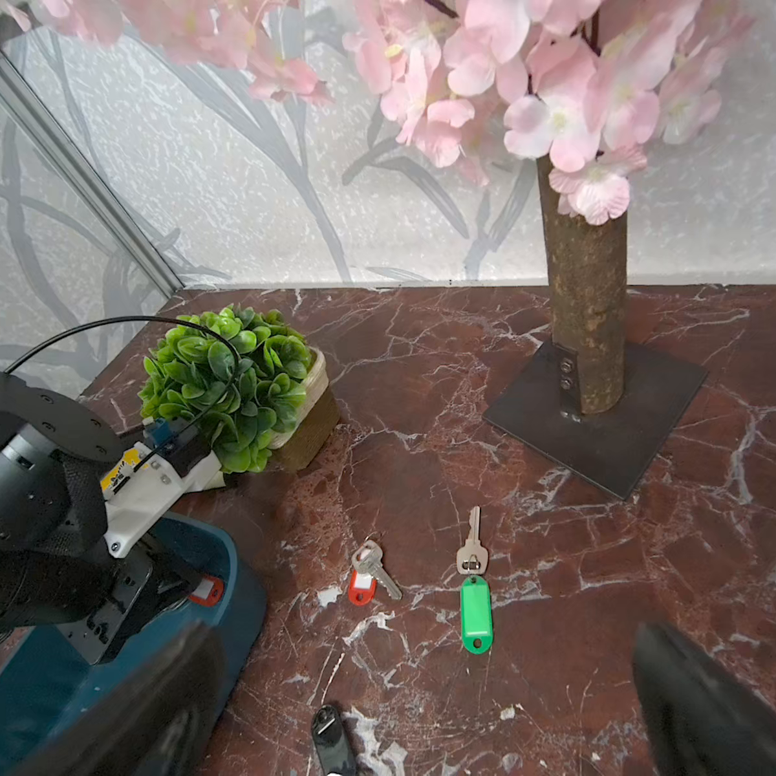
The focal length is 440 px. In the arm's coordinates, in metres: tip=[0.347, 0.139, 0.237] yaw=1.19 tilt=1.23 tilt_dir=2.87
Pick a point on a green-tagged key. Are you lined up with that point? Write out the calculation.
Green-tagged key: at (476, 596)
Going straight down, the gripper lands at: (543, 760)
Gap right in the image ≈ -0.033 m
Gap up in the image ≈ 0.089 m
Image right, in the arm's axes = (cos(yaw), sin(yaw)) = (cos(1.19), sin(1.19)) = (0.372, 0.928)
Image up, in the arm's axes = (-sin(yaw), cos(yaw)) = (-0.928, 0.372)
Move = gap right * image right + gap up * image up = -0.033 * (0.372, 0.928) + 0.089 * (-0.928, 0.372) = (-0.095, 0.002) m
Target = tip + move = (0.347, 0.139) + (-0.095, 0.002) = (0.252, 0.141) m
Distance to move = sqrt((-0.095)^2 + 0.002^2) = 0.095 m
Lined up (within 0.02 m)? 0.095 >= 0.02, so no
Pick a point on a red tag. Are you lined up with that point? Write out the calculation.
Red tag: at (360, 580)
Going straight down, the gripper lands at: (543, 760)
Gap right in the image ≈ -0.127 m
Gap up in the image ≈ 0.108 m
Image right, in the arm's axes = (cos(yaw), sin(yaw)) = (cos(1.19), sin(1.19)) = (0.372, 0.928)
Image up, in the arm's axes = (-sin(yaw), cos(yaw)) = (-0.928, 0.372)
Move = gap right * image right + gap up * image up = -0.127 * (0.372, 0.928) + 0.108 * (-0.928, 0.372) = (-0.147, -0.078) m
Target = tip + move = (0.347, 0.139) + (-0.147, -0.078) = (0.200, 0.061) m
Distance to move = sqrt((-0.147)^2 + (-0.078)^2) = 0.166 m
Lined up (within 0.02 m)? 0.166 >= 0.02, so no
